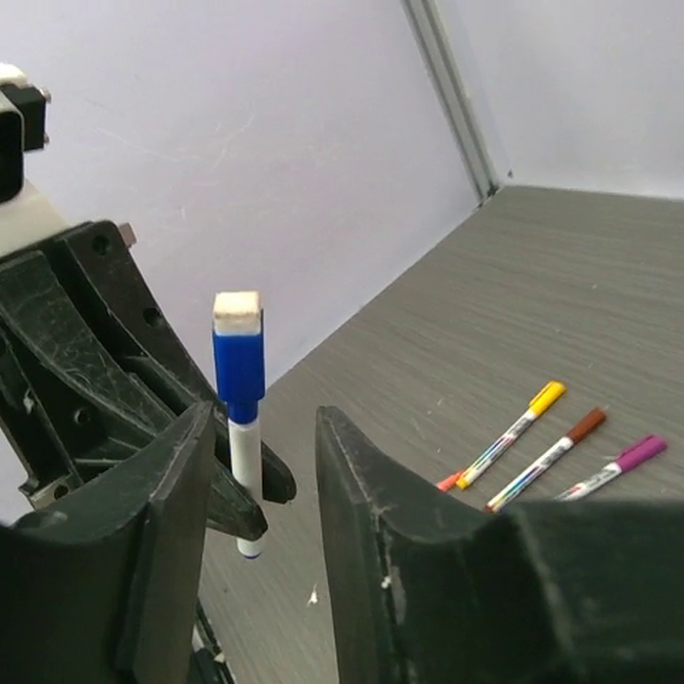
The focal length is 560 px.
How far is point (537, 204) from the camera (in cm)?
78.7
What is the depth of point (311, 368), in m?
0.785
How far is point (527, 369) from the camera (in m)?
0.579
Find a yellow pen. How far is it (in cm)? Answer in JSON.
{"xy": [553, 391], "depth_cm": 53.0}
